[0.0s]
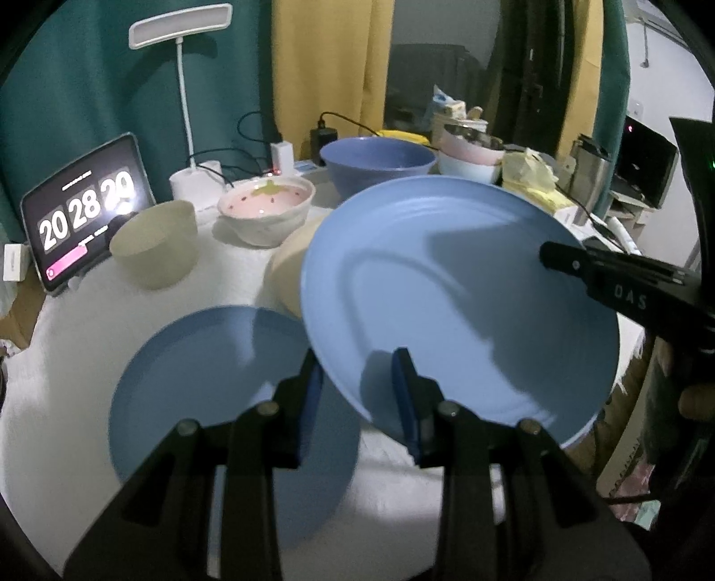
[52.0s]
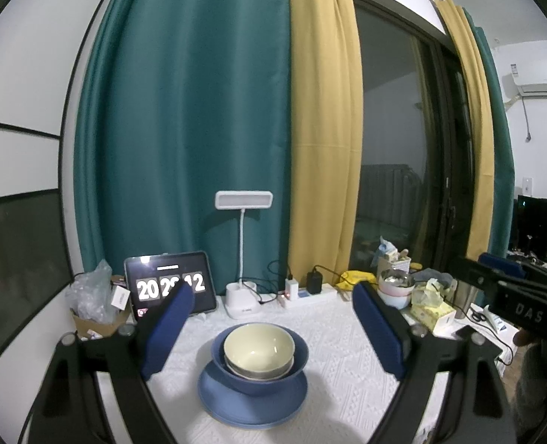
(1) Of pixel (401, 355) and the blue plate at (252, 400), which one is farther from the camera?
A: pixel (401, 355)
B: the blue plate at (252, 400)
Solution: B
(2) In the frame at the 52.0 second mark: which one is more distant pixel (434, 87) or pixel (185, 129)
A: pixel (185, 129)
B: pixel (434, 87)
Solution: B
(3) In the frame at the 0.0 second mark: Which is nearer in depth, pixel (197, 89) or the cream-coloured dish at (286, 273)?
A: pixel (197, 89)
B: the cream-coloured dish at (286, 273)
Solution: B
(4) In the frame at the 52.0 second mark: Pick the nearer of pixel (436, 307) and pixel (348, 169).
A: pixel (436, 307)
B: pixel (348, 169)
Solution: A
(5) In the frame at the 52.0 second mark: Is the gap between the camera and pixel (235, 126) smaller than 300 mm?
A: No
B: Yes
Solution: A
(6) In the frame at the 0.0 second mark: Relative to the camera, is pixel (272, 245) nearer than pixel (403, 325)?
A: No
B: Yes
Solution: A
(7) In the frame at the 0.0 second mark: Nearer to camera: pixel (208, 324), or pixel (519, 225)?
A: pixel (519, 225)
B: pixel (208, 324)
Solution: A
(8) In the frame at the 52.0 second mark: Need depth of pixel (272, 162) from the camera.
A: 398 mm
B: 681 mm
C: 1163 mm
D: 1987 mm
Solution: B
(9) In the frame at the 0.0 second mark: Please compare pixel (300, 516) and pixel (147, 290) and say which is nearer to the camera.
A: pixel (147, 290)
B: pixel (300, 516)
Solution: B
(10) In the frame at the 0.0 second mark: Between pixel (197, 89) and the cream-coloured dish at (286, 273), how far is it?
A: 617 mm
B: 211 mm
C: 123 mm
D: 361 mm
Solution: D
